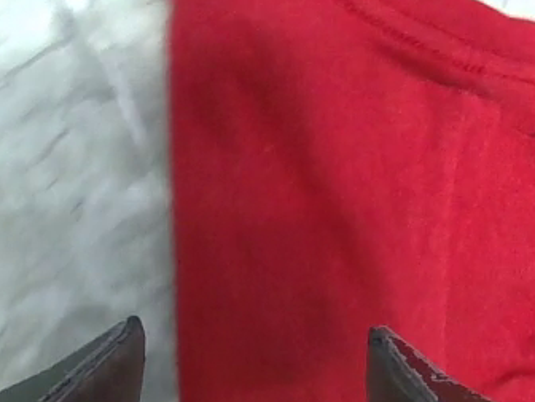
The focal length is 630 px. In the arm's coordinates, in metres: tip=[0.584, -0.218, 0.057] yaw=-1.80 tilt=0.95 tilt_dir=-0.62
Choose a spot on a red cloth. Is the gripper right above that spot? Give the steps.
Red cloth: at (405, 157)
Spot straight below the gripper: (200, 320)
Error right in the picture ≈ 0.071 m
Error up in the picture ≈ 0.052 m
Picture right, in the arm's axes = (cos(yaw), sin(yaw)) = (cos(-1.80), sin(-1.80)) = (-0.227, -0.974)
Picture up, in the arm's axes = (-sin(yaw), cos(yaw)) = (0.974, -0.227)
Move = error right · picture right + error up · picture up = 0.071 · (-0.227, -0.974) + 0.052 · (0.974, -0.227) = (0.035, -0.081) m
Goal = tip + move = (0.584, -0.218) + (0.035, -0.081) = (0.619, -0.299) m
Length of the move = √(0.035² + (-0.081)²) = 0.088 m
Lined up (within 0.02 m)? 0.088 ≥ 0.02, so no
